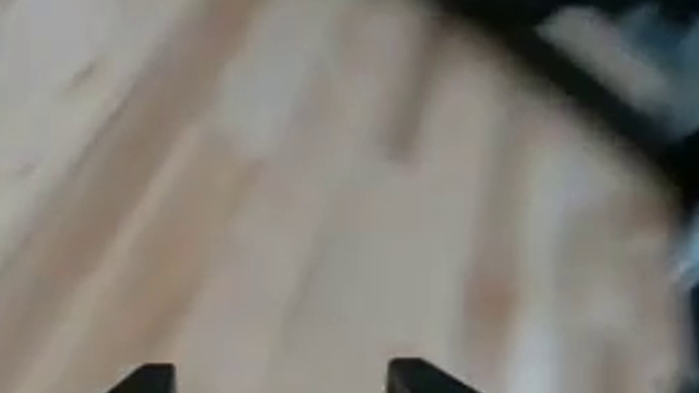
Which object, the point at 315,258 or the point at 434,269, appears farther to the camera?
the point at 434,269

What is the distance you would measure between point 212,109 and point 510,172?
24.3 cm

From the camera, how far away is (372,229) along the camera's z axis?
496 millimetres

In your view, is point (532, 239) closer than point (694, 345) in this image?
Yes

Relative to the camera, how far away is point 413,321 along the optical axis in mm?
470

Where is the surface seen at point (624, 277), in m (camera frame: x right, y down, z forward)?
(0.186, 0.057, 0.640)

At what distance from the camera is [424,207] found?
21.31 inches

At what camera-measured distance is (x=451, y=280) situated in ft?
1.682

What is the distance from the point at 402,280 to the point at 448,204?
90 mm

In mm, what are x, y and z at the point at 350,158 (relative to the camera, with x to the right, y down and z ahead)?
(-1, -22, 525)

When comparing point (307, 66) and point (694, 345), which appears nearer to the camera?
point (307, 66)

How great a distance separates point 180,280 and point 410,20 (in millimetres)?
357

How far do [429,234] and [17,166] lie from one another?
0.250 m

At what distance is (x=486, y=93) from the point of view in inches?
26.85

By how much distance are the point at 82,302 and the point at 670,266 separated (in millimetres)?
486

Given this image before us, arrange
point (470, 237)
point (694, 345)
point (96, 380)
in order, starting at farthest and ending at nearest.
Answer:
point (694, 345), point (470, 237), point (96, 380)

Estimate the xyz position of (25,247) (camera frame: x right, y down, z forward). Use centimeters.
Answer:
(-13.3, 2.1, 34.6)

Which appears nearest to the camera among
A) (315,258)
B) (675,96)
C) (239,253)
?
(239,253)

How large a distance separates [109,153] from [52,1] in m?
0.099

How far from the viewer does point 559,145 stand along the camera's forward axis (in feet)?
2.309

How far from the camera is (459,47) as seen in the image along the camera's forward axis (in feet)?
2.302

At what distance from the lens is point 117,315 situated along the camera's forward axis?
355 millimetres

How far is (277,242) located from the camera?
1.450ft
